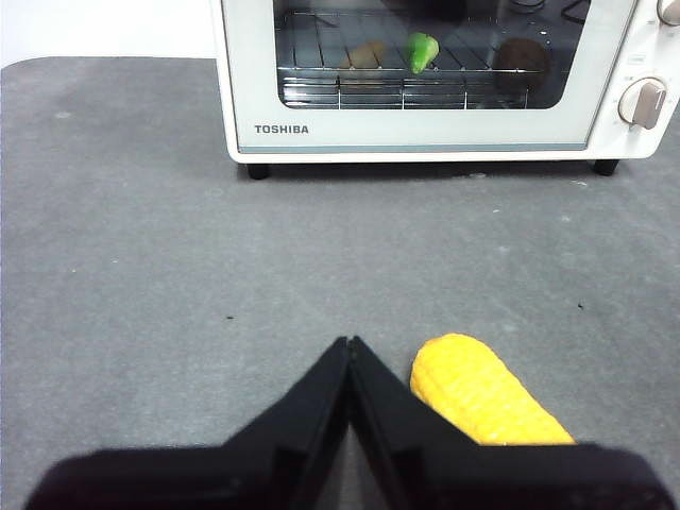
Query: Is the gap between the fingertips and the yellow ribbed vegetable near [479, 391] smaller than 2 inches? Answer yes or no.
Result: No
